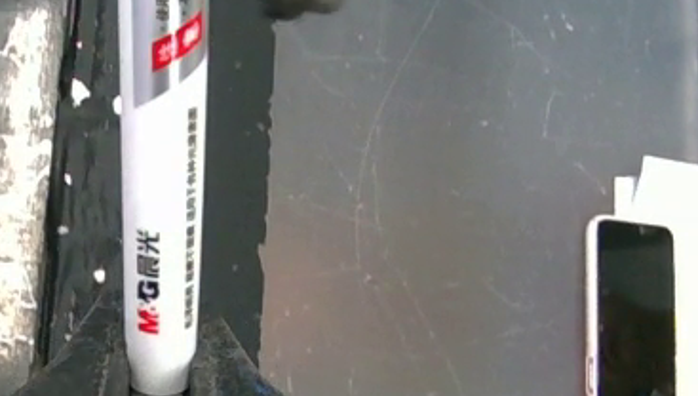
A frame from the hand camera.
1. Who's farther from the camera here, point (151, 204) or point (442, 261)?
point (442, 261)
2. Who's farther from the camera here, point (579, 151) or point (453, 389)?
point (579, 151)
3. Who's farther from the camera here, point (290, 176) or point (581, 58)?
point (581, 58)
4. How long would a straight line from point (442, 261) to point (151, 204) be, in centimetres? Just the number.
45.3
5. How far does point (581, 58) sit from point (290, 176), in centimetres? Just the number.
26.4
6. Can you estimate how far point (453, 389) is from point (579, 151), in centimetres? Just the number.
20.0
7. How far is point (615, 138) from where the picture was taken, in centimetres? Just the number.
64.9
